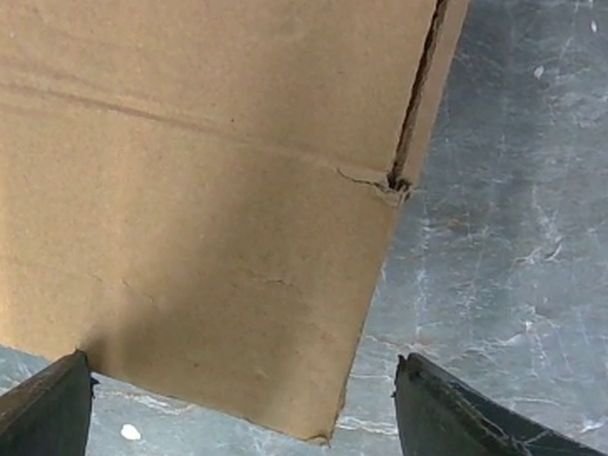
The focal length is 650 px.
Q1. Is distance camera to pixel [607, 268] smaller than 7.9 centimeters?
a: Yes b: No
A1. b

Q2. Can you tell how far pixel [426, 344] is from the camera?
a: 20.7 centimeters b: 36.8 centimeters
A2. a

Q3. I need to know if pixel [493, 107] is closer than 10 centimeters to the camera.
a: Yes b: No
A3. b

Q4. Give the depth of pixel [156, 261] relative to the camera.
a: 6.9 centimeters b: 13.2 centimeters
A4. b

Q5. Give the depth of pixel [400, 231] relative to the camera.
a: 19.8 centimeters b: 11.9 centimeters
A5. a

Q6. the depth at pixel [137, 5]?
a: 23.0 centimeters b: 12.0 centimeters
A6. b

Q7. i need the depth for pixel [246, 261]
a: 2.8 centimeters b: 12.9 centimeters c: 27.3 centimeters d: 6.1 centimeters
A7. b

